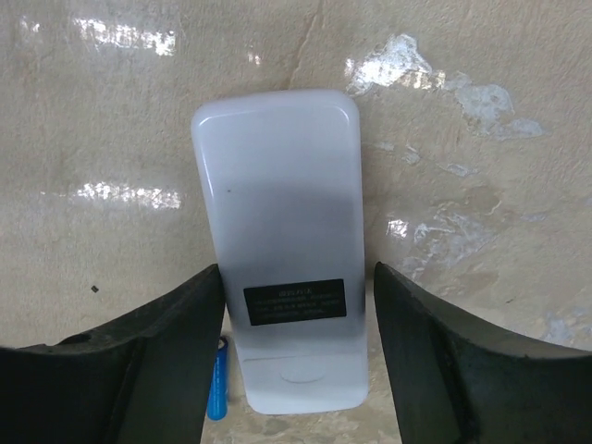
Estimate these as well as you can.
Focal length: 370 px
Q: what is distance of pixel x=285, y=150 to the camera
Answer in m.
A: 0.11 m
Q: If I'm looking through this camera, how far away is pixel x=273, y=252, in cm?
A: 13 cm
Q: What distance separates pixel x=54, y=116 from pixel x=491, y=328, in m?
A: 0.15 m
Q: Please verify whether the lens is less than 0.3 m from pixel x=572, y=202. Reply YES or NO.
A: YES
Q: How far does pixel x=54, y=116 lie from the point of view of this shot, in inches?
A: 5 in
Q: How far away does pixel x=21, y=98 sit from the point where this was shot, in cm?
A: 13 cm
